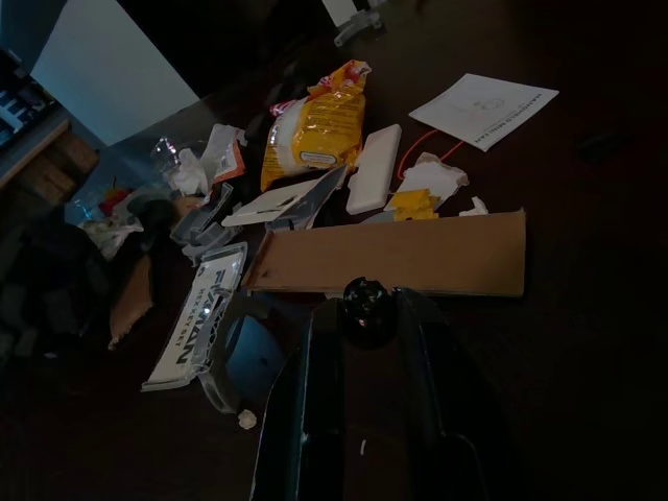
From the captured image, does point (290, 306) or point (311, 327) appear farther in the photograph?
point (290, 306)

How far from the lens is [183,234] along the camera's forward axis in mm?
432

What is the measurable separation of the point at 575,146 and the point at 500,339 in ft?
0.39

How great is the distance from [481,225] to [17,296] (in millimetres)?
345

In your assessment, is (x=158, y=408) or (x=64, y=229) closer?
(x=158, y=408)

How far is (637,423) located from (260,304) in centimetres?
19.2

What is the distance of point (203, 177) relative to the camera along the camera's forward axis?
0.45 m

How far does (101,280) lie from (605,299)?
393 millimetres

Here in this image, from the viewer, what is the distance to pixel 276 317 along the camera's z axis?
0.26 meters

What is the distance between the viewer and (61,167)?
48.8 cm

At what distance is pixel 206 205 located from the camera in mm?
420

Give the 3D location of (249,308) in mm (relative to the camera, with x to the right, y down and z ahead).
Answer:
(-51, 38, 253)

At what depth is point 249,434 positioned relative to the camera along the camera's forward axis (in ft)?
0.67

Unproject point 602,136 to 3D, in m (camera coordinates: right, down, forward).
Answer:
(0.130, -0.053, 0.205)

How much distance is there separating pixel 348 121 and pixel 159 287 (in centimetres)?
22.3

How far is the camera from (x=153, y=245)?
0.45 meters

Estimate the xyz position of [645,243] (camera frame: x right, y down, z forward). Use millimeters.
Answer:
(118, 0, 161)

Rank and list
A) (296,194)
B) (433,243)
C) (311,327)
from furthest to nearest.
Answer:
(296,194) > (433,243) > (311,327)

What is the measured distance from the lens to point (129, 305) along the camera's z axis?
377 mm

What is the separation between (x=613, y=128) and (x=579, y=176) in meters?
0.04

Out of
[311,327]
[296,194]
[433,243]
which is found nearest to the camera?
[311,327]

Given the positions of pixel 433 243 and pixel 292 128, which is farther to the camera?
pixel 292 128

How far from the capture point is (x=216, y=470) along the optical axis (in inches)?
7.83
